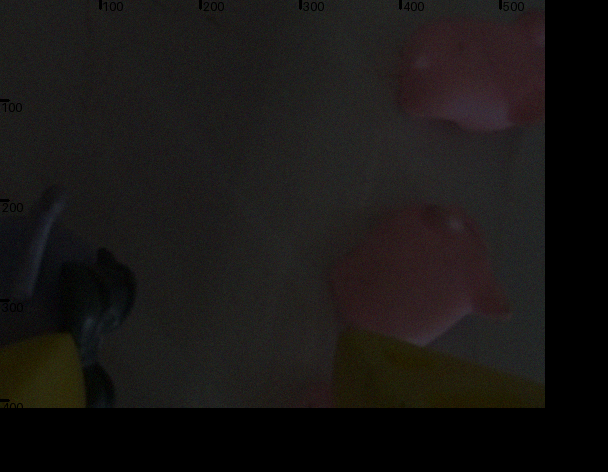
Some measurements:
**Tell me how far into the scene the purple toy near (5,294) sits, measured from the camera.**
3.9 inches

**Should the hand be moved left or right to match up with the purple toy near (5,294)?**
left

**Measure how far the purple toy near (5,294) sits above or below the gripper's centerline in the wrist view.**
0.3 inches up

